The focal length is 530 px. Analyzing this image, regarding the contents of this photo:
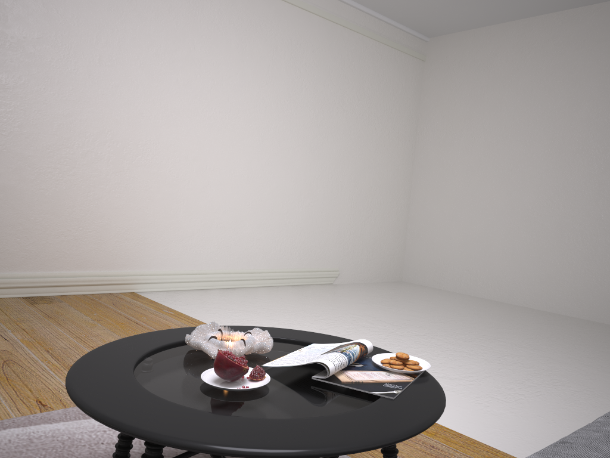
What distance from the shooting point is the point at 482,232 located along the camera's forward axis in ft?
20.5

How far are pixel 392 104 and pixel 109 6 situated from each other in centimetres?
351

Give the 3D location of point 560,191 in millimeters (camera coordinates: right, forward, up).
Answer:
(2480, 5590, 407)

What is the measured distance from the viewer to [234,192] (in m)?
5.14

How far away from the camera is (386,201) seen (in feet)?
22.0

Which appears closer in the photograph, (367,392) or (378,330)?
(367,392)

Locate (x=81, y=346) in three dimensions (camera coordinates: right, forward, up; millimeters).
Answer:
(-1333, 2874, -638)

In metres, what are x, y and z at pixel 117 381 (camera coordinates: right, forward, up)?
(-0.47, 1.20, -0.34)

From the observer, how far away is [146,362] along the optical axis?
1.38m

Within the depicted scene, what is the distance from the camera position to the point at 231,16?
493 cm

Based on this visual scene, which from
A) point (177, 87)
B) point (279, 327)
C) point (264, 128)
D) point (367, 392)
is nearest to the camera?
point (367, 392)

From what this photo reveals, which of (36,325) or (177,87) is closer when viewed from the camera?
(36,325)

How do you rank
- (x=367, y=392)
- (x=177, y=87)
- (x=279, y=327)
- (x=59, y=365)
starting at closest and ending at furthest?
(x=367, y=392)
(x=59, y=365)
(x=279, y=327)
(x=177, y=87)

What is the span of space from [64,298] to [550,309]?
15.3 ft

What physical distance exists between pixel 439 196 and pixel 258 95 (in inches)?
107

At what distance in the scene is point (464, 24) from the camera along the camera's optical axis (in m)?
6.32

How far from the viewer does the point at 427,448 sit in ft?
6.61

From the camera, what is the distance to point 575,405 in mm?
2696

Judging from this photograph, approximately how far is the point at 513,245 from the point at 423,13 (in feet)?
9.37

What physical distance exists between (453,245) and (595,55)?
2565 millimetres

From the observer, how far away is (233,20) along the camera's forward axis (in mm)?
4954

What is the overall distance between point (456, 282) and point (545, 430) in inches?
165

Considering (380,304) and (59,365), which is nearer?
(59,365)
